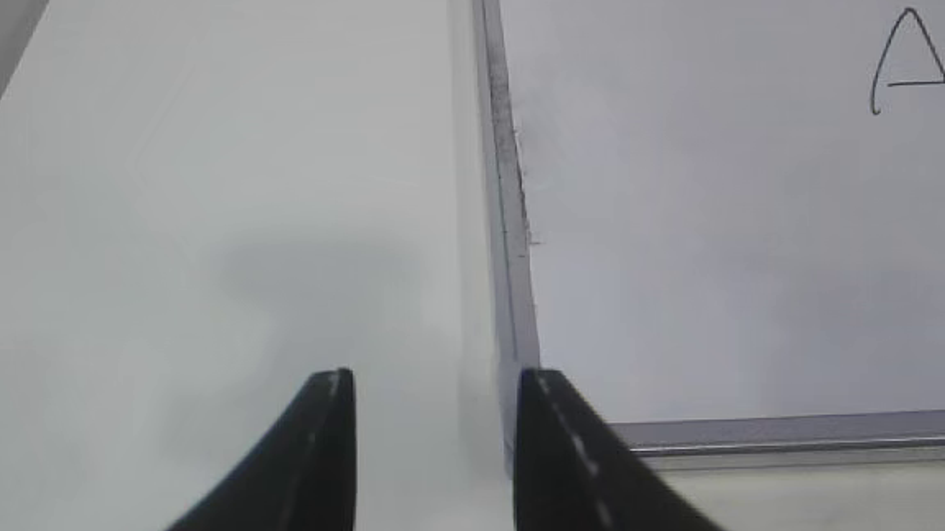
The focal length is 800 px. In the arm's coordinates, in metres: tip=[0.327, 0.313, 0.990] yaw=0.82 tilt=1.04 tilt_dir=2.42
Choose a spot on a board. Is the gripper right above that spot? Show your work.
Board: at (714, 177)
Going straight down, the gripper lands: below the picture
Offset right in the picture ≈ 0.136 m
Offset up in the picture ≈ 0.231 m
Picture right, in the arm's axes = (cos(yaw), sin(yaw)) = (cos(0.82), sin(0.82)) = (0.682, 0.731)
Picture up, in the arm's axes = (-sin(yaw), cos(yaw)) = (-0.731, 0.682)
Move = offset right × picture right + offset up × picture up = 0.136 × (0.682, 0.731) + 0.231 × (-0.731, 0.682) = (-0.076, 0.257) m
Goal = tip + move = (0.327, 0.313) + (-0.076, 0.257) = (0.251, 0.570) m
Length of the move = √((-0.076)² + 0.257²) = 0.268 m
Lined up (within 0.02 m)? 0.268 ≥ 0.02, so no
